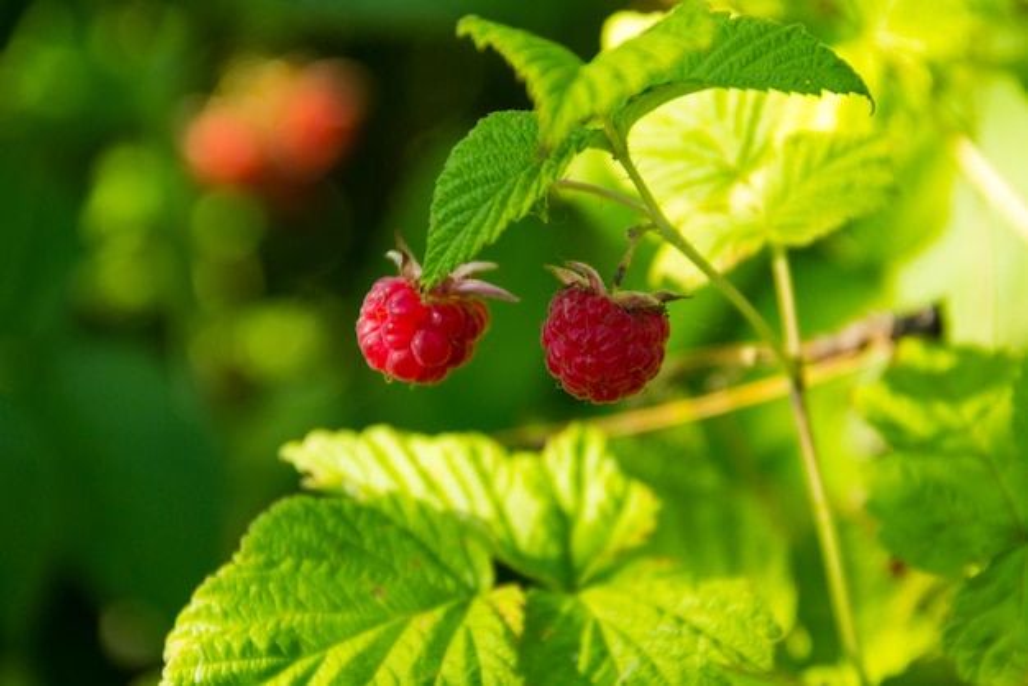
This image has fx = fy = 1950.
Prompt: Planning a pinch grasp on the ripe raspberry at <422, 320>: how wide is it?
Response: 1.6 centimeters

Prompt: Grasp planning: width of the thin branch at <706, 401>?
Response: 0.4 centimeters

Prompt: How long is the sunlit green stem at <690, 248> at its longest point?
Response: 3.6 centimeters

